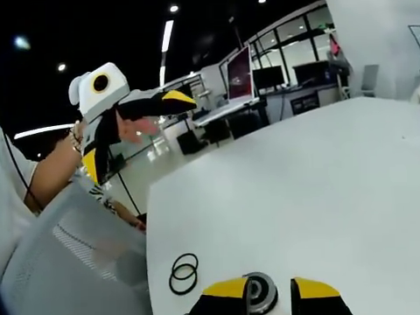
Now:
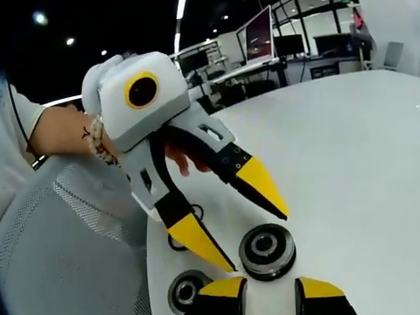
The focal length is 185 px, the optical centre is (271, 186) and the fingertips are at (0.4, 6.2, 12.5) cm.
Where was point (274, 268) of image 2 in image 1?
[261, 307]
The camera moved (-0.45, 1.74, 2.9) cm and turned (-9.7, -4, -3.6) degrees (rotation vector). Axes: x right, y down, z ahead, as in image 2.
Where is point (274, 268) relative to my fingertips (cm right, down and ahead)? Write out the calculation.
Match in image 1: (261, 307)
Lens distortion: too large to triangulate
Estimated depth ≈ 11.9 cm
Right of the camera ≈ 0.2 cm
Down from the camera ≈ 5.6 cm
From the fingertips = (right, down, depth) - fingertips = (0.2, 5.6, 11.9) - (0.4, 6.2, 12.5) = (-0.2, -0.6, -0.6) cm
Between the fingers? yes
